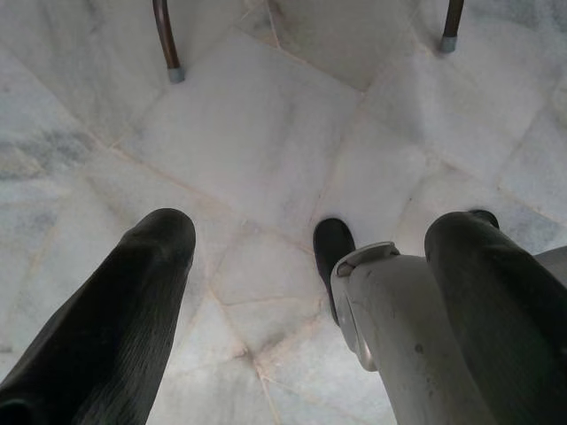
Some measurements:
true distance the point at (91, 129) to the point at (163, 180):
154 millimetres.
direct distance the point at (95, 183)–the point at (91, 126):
100 millimetres.
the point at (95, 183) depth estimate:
616 millimetres.
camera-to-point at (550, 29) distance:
580 millimetres.
